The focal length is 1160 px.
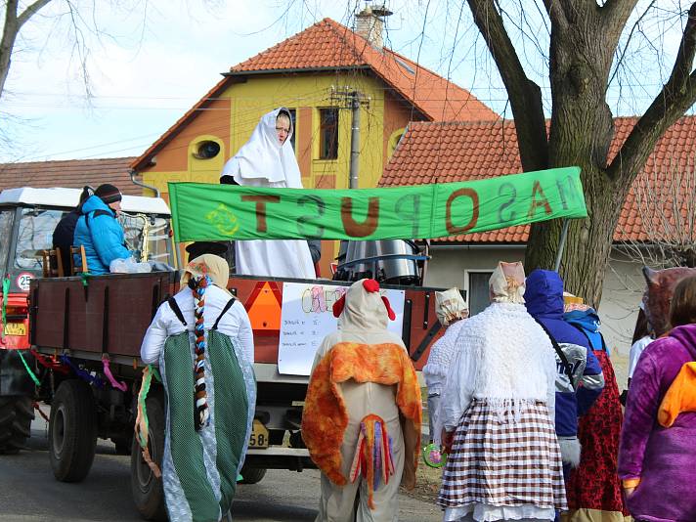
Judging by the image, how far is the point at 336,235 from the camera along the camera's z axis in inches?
308

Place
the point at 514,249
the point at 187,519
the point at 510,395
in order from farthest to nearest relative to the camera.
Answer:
the point at 514,249, the point at 187,519, the point at 510,395

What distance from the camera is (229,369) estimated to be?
24.3 feet

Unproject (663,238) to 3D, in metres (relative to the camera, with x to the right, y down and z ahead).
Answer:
(5.33, -0.39, 19.59)

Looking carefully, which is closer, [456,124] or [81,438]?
[81,438]

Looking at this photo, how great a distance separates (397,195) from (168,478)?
241 cm

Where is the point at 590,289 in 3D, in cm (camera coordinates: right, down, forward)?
(204, 24, 971)

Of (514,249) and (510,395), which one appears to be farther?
(514,249)

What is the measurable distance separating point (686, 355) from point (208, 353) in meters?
3.50

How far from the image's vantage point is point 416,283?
901 centimetres

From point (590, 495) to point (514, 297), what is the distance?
4.57ft

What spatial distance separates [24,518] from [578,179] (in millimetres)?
4624

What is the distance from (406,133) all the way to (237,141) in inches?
396

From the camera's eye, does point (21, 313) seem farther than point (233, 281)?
Yes

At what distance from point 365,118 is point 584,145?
23565 millimetres

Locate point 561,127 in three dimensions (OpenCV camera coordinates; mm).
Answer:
(1771, -1106, 9603)

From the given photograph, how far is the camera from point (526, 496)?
5911mm

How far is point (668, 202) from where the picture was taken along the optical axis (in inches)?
815

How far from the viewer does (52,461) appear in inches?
399

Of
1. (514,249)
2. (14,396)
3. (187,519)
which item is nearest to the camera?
(187,519)

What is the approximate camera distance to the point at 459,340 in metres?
6.20

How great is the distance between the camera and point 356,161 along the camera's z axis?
2628 centimetres

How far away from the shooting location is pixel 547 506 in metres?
5.97
